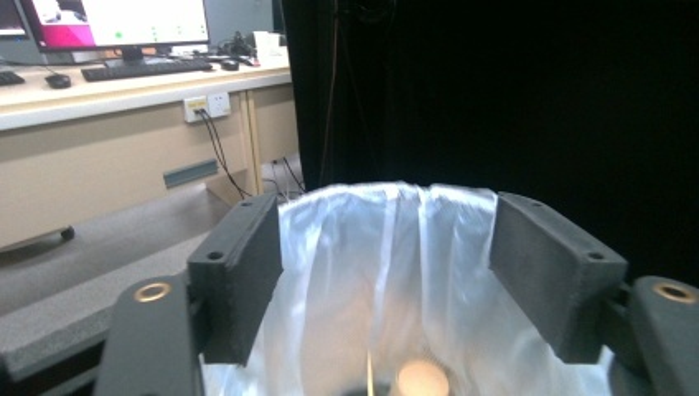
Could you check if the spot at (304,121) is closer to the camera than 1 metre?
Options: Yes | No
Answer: No
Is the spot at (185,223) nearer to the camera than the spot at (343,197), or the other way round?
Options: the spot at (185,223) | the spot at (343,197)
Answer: the spot at (343,197)
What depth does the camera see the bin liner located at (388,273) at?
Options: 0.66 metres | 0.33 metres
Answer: 0.33 metres
